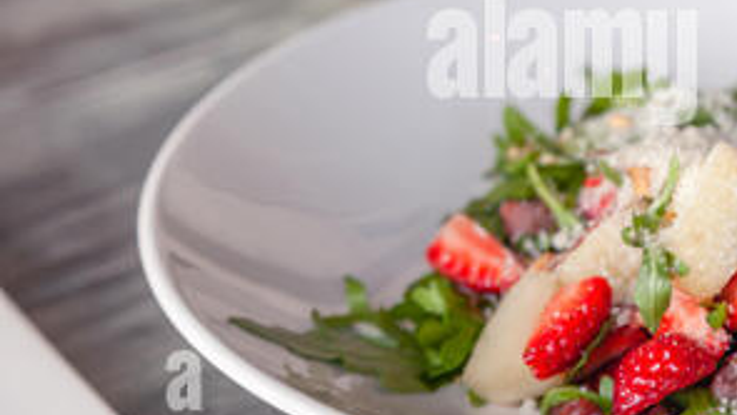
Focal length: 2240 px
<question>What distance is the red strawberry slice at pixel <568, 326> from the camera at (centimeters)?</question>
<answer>Looks like 57.3 cm.</answer>
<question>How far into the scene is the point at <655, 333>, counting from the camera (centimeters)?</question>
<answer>57.5 cm.</answer>
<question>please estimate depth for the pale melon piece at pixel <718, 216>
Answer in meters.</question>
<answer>Close to 0.568 m.</answer>
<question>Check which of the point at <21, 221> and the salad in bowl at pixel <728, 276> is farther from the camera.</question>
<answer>Looks like the point at <21, 221>.</answer>
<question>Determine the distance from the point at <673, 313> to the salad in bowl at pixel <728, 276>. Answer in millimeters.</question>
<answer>That's roughly 17 mm.</answer>
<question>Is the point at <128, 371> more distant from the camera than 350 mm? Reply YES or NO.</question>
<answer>YES</answer>
